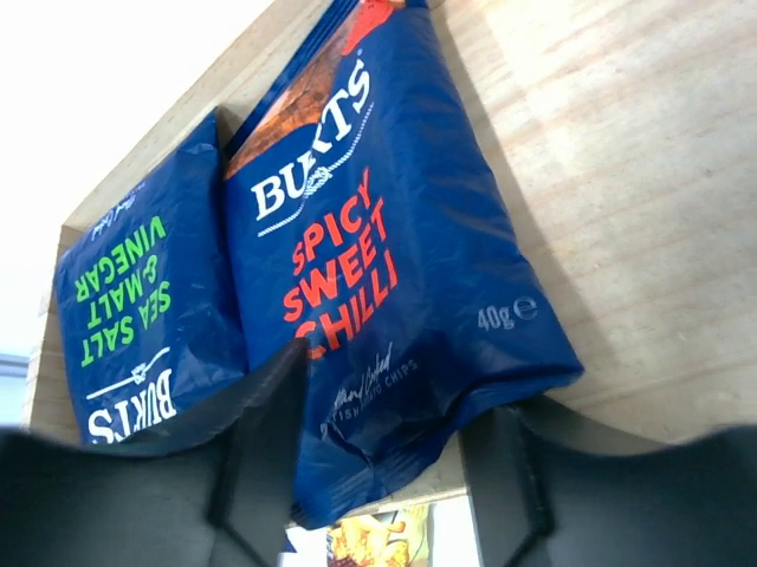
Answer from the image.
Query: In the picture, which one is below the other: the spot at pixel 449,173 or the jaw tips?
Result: The jaw tips appear below the spot at pixel 449,173 in the picture.
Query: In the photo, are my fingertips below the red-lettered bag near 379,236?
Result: Yes.
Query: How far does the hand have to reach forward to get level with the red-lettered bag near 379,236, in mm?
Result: 17 mm ahead.
